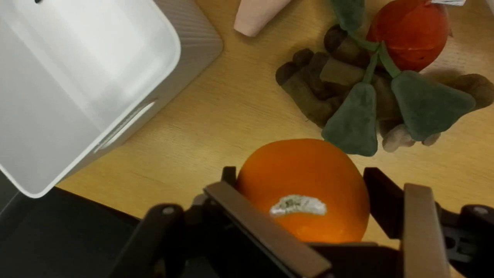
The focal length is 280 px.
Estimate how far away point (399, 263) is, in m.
0.084
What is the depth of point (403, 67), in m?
0.298
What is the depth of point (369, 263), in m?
0.086
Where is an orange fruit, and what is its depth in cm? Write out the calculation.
Position in the image: (302, 168)
Edges: (258, 149), (365, 229)
Apparent size = sqrt((365 - 258)^2 + (229 - 149)^2) = 134 px
Physical size ≈ 6.6 cm
Distance = focal length * physical size / apparent size = 280 * 6.6 / 134 = 13.8 cm
